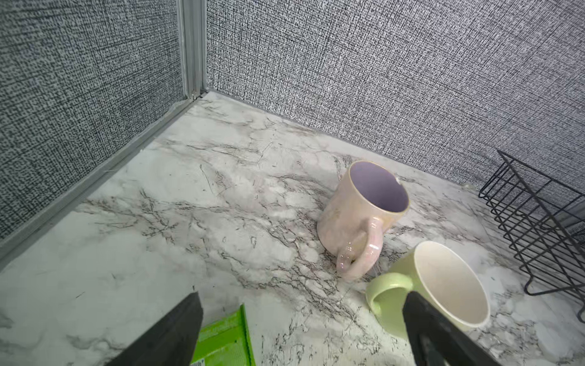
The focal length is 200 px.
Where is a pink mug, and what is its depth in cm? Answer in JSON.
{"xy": [368, 203], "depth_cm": 22.6}
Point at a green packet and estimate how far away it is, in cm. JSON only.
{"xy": [224, 345], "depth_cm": 19.1}
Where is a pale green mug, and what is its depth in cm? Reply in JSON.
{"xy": [431, 271], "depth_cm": 25.3}
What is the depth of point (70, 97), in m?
0.272
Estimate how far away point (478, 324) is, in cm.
18.5
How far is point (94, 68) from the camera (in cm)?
29.1
